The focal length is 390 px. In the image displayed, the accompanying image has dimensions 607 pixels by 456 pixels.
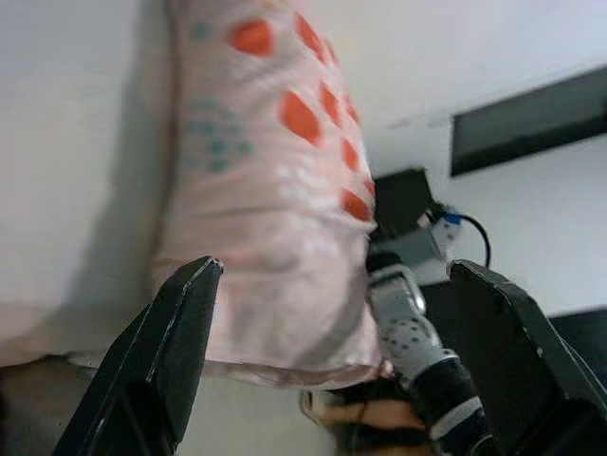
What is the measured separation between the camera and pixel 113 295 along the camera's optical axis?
271 mm

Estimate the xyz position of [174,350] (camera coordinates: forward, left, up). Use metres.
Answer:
(0.077, 0.026, -0.024)

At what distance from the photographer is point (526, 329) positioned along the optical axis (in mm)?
76

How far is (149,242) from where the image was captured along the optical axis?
0.293m

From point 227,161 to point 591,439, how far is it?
0.272 m

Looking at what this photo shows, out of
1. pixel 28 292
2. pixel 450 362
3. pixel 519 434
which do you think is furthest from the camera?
pixel 450 362

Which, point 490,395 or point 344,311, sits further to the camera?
point 344,311

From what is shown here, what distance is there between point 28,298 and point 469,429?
0.323 m

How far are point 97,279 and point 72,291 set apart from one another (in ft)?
0.060

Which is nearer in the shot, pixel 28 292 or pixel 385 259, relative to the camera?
pixel 28 292

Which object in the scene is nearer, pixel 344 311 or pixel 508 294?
pixel 508 294

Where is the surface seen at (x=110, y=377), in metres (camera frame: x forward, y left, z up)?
(0.066, 0.034, -0.026)

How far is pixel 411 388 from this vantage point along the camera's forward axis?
34.7cm

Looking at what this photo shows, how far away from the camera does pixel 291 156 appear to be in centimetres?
33.5

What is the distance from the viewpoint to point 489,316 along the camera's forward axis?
3.39 inches

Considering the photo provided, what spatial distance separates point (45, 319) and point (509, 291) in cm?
25.4

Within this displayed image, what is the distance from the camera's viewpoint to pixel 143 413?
0.069 meters

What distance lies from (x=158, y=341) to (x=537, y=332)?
7.4 centimetres

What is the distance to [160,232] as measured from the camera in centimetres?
30.2

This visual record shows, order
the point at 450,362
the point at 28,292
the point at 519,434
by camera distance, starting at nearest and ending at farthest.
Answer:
the point at 519,434 < the point at 28,292 < the point at 450,362

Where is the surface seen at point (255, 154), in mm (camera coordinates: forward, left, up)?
(297, 39, 57)

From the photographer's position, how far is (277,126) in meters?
0.326

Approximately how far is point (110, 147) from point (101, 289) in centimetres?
10.7
